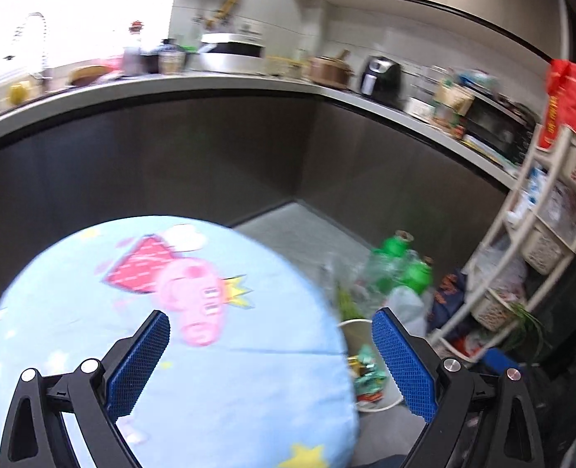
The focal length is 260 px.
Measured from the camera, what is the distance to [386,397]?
1.381 feet

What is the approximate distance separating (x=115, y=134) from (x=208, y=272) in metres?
0.618

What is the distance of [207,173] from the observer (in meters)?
1.031

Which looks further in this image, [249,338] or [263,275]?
[263,275]

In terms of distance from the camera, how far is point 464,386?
5.3cm

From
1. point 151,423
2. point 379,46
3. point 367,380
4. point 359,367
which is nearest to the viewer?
point 151,423

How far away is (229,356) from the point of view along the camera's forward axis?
27.9 centimetres

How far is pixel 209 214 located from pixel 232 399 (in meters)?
1.037

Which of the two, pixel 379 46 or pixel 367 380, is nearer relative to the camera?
pixel 367 380

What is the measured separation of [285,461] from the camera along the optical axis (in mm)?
186

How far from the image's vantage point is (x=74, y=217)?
632mm

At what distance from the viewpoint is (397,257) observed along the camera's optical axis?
0.959 meters

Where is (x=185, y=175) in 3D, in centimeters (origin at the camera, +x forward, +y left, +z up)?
(94.2, 40.9, 24.0)

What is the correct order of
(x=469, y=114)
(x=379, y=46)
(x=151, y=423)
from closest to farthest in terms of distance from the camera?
(x=151, y=423), (x=469, y=114), (x=379, y=46)

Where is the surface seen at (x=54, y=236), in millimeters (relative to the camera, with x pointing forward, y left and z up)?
(587, 784, 3)

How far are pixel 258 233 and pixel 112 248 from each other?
3.437 ft

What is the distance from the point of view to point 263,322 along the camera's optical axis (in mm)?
330

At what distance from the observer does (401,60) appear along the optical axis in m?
1.334

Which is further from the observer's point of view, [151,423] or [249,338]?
[249,338]

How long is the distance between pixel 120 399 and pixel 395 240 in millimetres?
1109

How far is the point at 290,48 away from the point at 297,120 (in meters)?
0.852

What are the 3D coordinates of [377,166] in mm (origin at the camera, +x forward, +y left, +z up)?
(1260, -477, 357)

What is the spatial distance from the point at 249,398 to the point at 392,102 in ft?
5.331
